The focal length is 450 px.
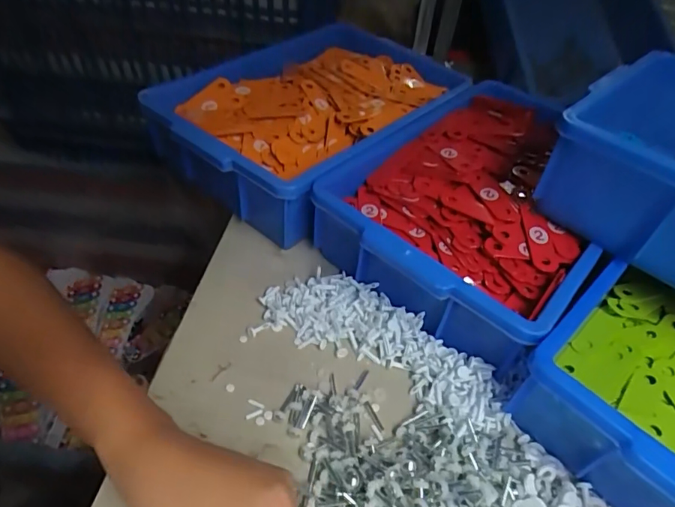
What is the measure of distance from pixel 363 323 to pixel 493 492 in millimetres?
171

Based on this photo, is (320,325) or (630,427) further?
(320,325)

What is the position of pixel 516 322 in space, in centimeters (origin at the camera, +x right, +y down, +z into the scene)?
(13.6, 5.2, 34.5)

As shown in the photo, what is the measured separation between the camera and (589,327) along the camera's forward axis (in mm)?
407

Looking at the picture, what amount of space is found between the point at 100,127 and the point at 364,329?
93.5 cm

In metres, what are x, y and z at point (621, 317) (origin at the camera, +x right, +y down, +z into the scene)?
(0.258, 0.058, 0.412)

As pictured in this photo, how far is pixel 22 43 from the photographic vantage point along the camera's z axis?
94.4 cm

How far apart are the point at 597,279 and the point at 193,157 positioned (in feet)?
1.316

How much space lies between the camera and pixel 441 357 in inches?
16.04

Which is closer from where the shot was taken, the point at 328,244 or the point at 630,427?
the point at 630,427

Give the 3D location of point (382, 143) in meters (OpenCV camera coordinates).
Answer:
(0.050, -0.121, 0.500)

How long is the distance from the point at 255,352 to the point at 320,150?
0.232 m

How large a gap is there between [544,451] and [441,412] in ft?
0.286

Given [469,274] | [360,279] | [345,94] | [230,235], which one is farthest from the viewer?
[345,94]

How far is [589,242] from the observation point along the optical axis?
41.2 cm

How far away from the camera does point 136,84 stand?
97.3 cm

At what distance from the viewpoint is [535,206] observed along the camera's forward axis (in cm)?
43.2

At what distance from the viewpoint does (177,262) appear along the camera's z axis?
1148 mm

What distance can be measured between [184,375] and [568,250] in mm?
357

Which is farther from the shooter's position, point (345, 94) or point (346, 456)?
point (345, 94)

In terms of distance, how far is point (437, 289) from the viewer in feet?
1.186

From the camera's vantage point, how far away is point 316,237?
47.6 centimetres

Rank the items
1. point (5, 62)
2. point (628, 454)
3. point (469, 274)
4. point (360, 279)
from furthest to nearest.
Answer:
point (5, 62) > point (360, 279) > point (469, 274) > point (628, 454)
